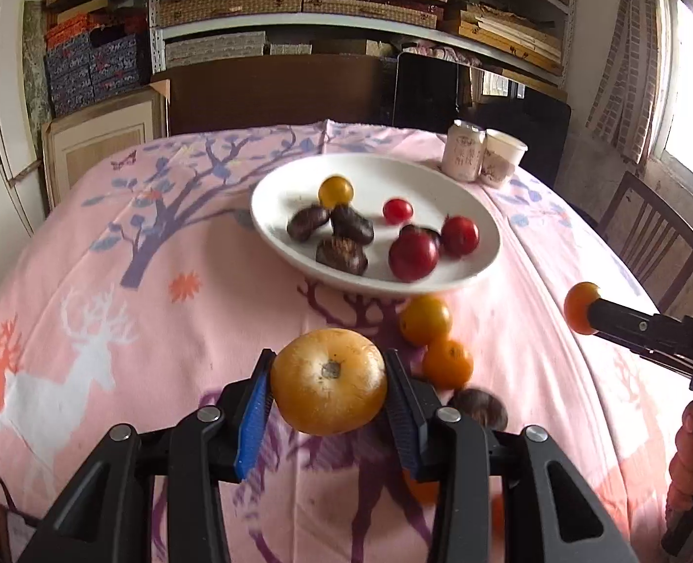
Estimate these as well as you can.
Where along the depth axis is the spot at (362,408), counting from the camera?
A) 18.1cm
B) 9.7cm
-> B
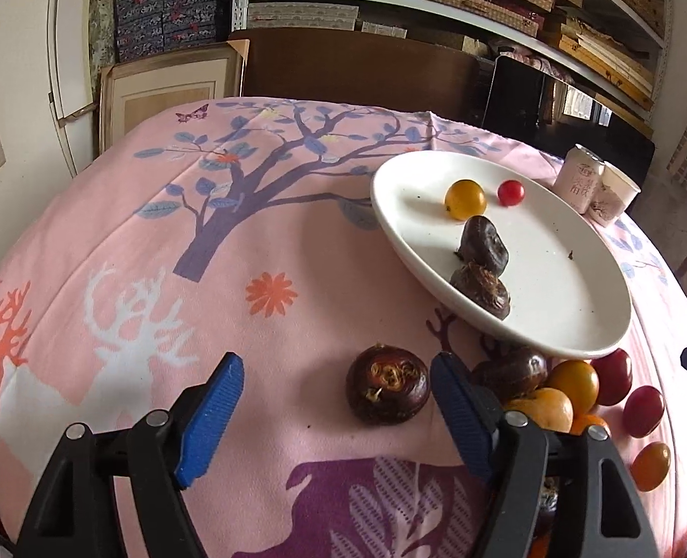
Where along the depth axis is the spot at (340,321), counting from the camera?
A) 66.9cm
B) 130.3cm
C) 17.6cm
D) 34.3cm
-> C
